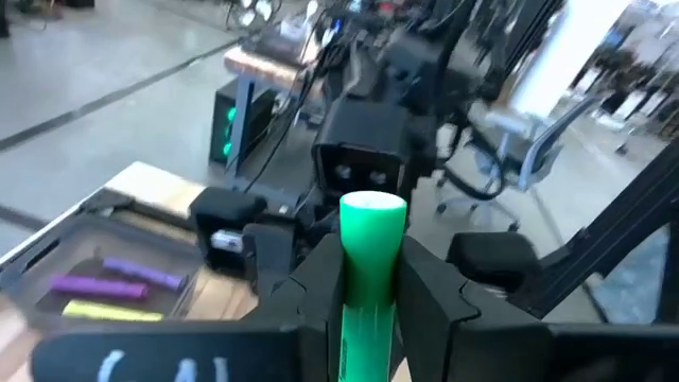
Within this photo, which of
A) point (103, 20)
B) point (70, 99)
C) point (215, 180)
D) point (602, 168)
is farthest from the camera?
point (602, 168)

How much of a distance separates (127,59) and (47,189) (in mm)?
1691

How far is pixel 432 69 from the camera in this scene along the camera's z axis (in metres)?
0.20

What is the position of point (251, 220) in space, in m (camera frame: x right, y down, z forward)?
(-0.051, 0.015, 0.194)

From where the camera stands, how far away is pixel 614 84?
435.6cm

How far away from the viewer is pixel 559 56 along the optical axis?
377.9 cm

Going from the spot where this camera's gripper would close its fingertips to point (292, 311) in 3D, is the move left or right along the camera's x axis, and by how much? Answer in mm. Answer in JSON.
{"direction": "left", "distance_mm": 19}

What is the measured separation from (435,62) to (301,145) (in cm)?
235.8

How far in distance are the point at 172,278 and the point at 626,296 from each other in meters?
2.74

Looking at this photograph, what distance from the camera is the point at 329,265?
3.24 inches

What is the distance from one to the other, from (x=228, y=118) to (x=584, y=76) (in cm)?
465.0

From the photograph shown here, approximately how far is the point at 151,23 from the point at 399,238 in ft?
14.72

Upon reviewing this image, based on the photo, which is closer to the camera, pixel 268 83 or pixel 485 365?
pixel 485 365

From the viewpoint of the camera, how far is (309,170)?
2297 mm

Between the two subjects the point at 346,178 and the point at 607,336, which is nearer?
the point at 607,336

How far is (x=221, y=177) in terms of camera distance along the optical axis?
2055mm

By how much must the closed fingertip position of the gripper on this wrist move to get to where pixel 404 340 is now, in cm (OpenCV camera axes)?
(0.7, 2.2, -1.4)

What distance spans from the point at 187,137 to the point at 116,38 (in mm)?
1667

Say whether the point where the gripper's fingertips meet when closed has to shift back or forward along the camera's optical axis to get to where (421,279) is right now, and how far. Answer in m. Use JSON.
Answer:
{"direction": "back", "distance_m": 0.029}

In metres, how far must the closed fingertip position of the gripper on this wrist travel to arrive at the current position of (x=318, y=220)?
0.10

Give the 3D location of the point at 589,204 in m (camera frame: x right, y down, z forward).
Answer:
(2.399, 0.098, 3.298)

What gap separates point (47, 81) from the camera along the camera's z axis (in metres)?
2.26

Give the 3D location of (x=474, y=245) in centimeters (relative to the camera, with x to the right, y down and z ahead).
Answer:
(6.8, 2.6, 17.6)

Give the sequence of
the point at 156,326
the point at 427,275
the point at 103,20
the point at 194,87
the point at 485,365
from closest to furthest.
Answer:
the point at 156,326, the point at 485,365, the point at 427,275, the point at 194,87, the point at 103,20

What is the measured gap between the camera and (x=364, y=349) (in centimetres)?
9.9

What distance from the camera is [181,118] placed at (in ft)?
7.94

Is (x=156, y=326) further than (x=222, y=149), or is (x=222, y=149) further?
(x=222, y=149)
